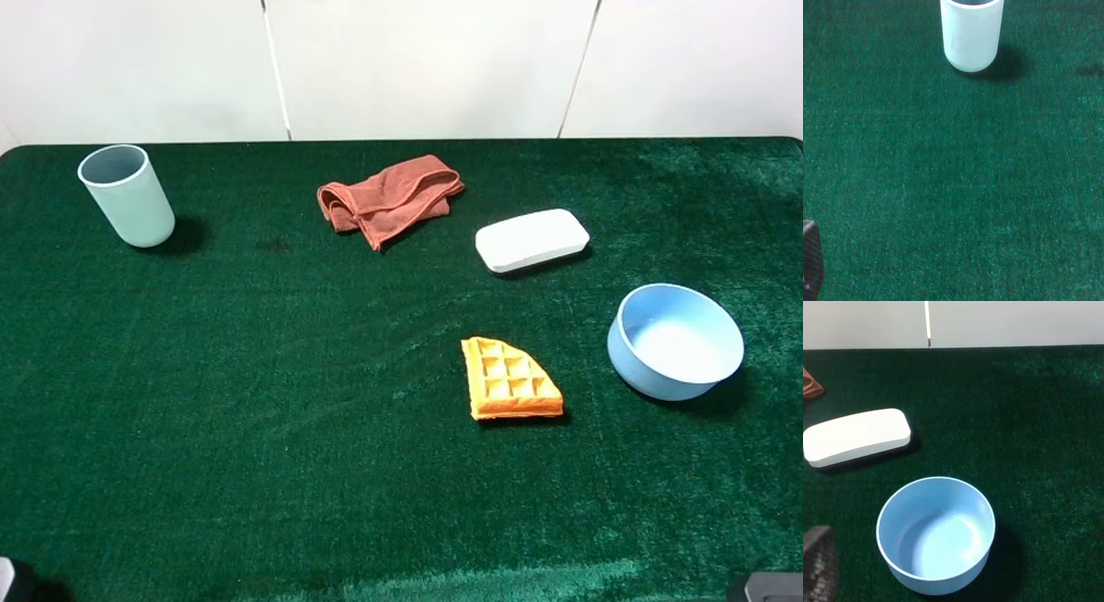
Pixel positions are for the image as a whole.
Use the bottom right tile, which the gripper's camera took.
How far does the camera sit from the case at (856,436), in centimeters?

48.7 cm

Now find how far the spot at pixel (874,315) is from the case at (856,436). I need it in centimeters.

25.6 cm

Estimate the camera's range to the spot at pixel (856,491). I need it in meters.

0.467 m

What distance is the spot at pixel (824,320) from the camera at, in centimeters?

64.4 cm

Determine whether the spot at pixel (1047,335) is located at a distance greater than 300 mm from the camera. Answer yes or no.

yes

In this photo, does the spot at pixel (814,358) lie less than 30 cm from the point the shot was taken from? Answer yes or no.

no

